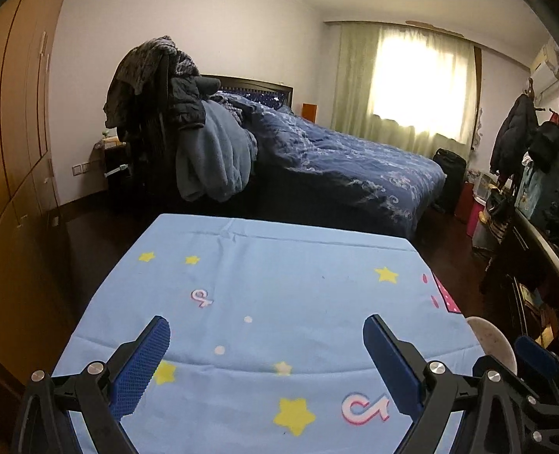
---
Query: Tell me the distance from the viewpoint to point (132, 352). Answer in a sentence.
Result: Along the camera's viewing axis, point (132, 352) is 2.7 inches out.
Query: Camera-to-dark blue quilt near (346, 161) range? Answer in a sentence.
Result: In camera coordinates, the dark blue quilt near (346, 161) has a depth of 34.2 inches.
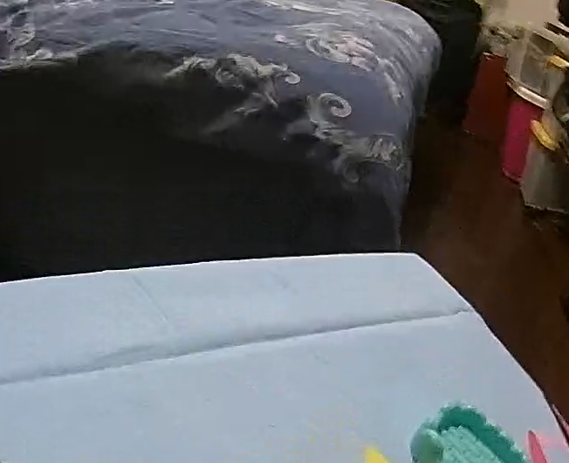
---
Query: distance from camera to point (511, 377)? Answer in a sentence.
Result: Judging by eye, point (511, 377) is 9.9 inches from the camera.
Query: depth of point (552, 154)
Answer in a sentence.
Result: Measured from the camera, point (552, 154) is 75.8 inches away.
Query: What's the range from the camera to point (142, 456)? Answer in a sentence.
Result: Seen from the camera, point (142, 456) lies at a depth of 6.3 inches.
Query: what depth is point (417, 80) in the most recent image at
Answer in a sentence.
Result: From the lens, point (417, 80) in the most recent image is about 28.3 inches away.
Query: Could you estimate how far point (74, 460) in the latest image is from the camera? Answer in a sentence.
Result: The range from the camera to point (74, 460) in the latest image is 5.9 inches.
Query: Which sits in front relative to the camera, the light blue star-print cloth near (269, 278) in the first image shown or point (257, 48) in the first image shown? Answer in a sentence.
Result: Comparing how far the light blue star-print cloth near (269, 278) in the first image shown and point (257, 48) in the first image shown are from the camera, the nearer is the light blue star-print cloth near (269, 278) in the first image shown.
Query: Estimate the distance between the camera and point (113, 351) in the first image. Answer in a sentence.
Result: The depth of point (113, 351) in the first image is 7.3 inches.
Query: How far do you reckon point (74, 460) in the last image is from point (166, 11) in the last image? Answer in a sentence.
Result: The distance of point (74, 460) in the last image from point (166, 11) in the last image is about 22.5 inches.
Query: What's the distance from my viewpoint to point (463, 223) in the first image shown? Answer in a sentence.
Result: The camera sees point (463, 223) in the first image shown at a depth of 89.7 inches.
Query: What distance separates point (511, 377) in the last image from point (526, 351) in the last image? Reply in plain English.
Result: Straight-line distance, point (511, 377) in the last image to point (526, 351) in the last image: 42.8 inches.
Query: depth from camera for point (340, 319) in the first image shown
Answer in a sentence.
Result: The estimated depth of point (340, 319) in the first image shown from the camera is 11.1 inches.
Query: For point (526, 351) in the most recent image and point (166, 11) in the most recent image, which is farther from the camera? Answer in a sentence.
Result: Of point (526, 351) in the most recent image and point (166, 11) in the most recent image, the camera is farther from point (526, 351) in the most recent image.
